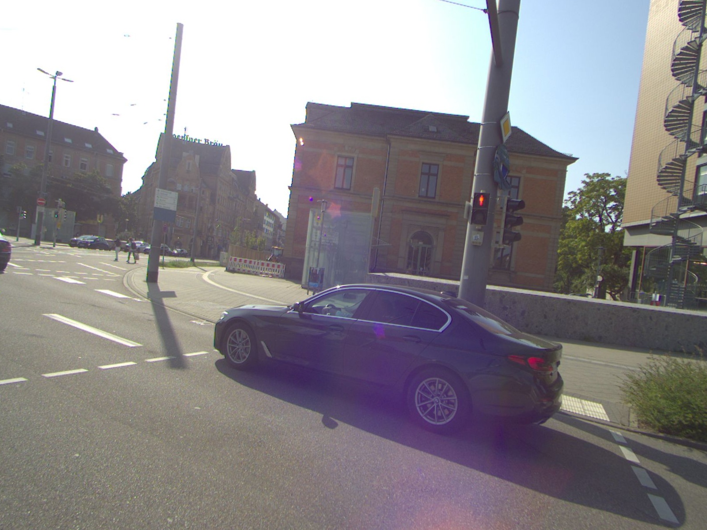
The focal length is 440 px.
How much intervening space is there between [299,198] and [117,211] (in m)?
52.7

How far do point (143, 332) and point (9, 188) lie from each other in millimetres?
79459

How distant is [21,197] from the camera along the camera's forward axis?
6329cm

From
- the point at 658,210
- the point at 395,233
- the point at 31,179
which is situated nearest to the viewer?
the point at 395,233

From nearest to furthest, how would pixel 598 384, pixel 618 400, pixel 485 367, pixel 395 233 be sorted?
pixel 485 367, pixel 618 400, pixel 598 384, pixel 395 233

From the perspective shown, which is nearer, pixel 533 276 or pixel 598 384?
pixel 598 384

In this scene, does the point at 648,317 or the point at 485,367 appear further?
the point at 648,317

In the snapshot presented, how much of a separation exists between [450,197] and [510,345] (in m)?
28.3

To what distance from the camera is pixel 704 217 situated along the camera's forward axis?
30175 mm

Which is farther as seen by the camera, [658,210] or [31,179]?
[31,179]

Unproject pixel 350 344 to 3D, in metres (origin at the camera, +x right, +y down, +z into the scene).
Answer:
(-0.04, 0.90, 5.09)

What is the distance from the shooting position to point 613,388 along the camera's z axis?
319 inches

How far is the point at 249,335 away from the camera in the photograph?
6091 millimetres

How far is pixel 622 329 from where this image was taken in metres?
14.4

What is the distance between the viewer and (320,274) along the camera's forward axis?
19604 mm

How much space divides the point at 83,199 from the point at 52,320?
2733 inches

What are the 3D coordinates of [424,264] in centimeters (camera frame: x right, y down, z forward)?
(512, -2, 3175)

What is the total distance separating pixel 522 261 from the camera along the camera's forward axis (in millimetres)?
32364

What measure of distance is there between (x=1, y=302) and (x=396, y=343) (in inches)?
349

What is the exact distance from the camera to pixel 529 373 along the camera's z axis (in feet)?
14.1

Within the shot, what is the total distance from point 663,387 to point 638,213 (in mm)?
35851

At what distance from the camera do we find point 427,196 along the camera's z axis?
3185cm

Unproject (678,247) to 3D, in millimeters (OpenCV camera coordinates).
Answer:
(23036, -1217, 31789)
